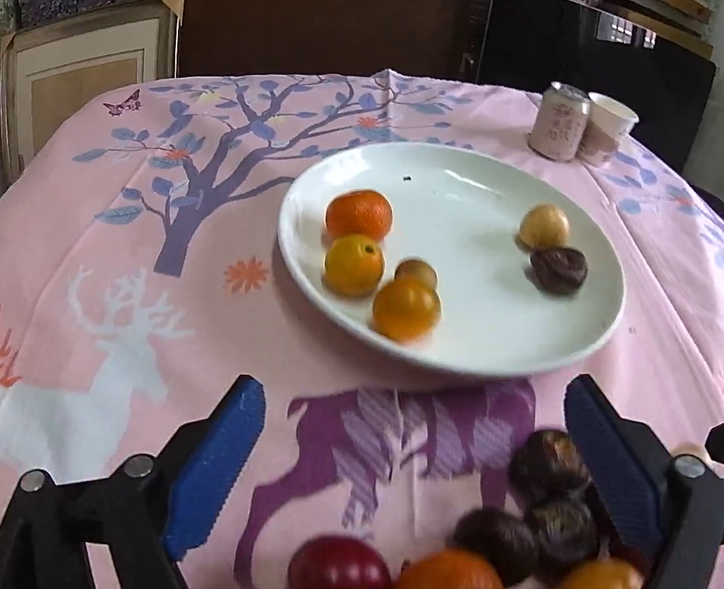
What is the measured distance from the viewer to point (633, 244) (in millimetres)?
350

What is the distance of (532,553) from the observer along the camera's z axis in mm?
142

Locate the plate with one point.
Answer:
[583,339]

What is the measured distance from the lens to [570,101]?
0.410m

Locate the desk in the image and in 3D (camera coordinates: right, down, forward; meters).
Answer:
(81, 312), at (-0.188, 0.015, 0.233)

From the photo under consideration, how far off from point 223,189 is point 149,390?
201 mm

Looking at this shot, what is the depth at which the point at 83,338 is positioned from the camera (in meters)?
0.221

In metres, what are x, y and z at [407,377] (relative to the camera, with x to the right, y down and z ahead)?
(0.025, 0.047, 0.236)

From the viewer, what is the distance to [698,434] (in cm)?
20.5

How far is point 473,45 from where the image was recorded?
1.030 meters

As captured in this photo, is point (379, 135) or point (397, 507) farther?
point (379, 135)

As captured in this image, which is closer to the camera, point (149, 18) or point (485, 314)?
point (485, 314)

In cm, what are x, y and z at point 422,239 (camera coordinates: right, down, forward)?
(4.7, -4.3, 31.9)

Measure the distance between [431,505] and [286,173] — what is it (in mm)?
298

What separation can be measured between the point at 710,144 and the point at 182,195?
1.782 metres

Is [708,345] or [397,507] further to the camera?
[708,345]

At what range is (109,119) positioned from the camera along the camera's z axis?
44.1 cm

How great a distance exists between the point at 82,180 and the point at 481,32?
110.9 centimetres

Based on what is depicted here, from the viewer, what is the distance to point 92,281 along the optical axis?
0.830 ft
